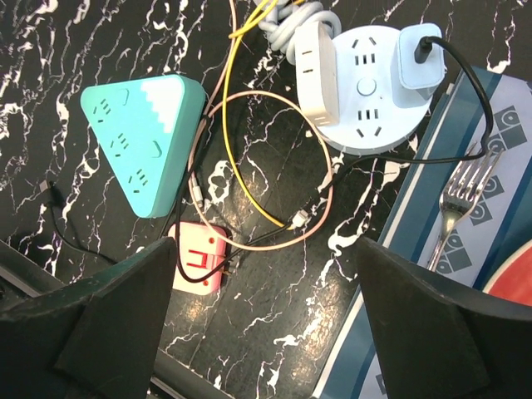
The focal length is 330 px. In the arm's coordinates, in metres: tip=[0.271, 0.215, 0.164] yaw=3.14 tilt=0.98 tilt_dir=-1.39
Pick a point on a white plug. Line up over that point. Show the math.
White plug: pixel (314, 47)
Where the gripper would land: (313, 238)
Error right in the picture ~ 0.017 m
Error up in the picture ~ 0.127 m
Picture right, in the arm's axes = (cos(yaw), sin(yaw)) = (cos(3.14), sin(3.14)) = (-1.000, 0.002)
Picture up, in the arm's axes = (-sin(yaw), cos(yaw)) = (-0.002, -1.000)
Move = error right * picture right + error up * picture up = 0.017 * (-1.000, 0.002) + 0.127 * (-0.002, -1.000) = (-0.017, -0.127) m
Goal = tip + move = (0.271, 0.215) + (-0.017, -0.127) = (0.254, 0.088) m
Length of the move = sqrt((-0.017)**2 + (-0.127)**2) = 0.128 m
Lined up to begin with (within 0.02 m)? 0.128 >= 0.02, so no
